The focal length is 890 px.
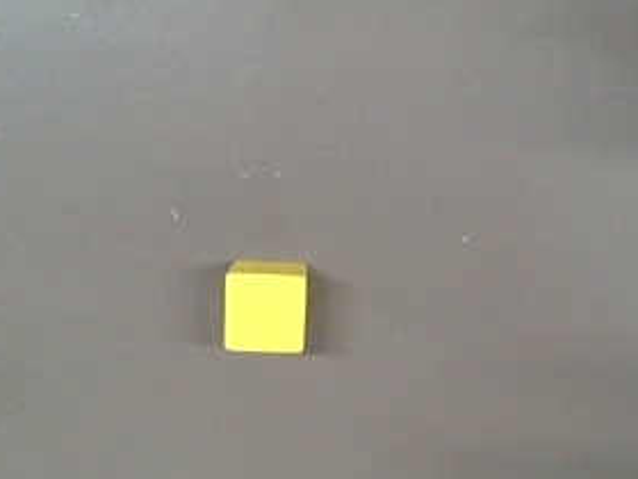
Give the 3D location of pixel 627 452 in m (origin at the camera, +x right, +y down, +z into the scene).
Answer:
(0.213, 0.147, 0.601)

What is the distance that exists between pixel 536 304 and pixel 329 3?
24.0 cm

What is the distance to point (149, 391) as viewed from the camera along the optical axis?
0.610 meters

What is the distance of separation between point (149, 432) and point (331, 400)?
0.129 meters

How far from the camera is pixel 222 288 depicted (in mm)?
597

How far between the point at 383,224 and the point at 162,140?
15.6 centimetres

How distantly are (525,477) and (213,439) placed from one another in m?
0.219

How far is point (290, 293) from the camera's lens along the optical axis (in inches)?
21.44

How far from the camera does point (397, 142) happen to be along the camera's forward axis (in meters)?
0.577

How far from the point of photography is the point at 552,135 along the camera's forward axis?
1.876 ft

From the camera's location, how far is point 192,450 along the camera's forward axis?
2.017ft

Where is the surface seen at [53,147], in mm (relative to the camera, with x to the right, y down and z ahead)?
(-175, -61, 588)

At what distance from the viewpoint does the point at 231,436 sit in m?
0.612

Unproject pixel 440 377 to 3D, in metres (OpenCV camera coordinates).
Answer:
(0.083, 0.094, 0.599)

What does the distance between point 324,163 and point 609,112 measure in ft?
0.616

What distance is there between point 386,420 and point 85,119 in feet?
0.937

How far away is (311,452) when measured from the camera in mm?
611

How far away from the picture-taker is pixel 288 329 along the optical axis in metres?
0.547
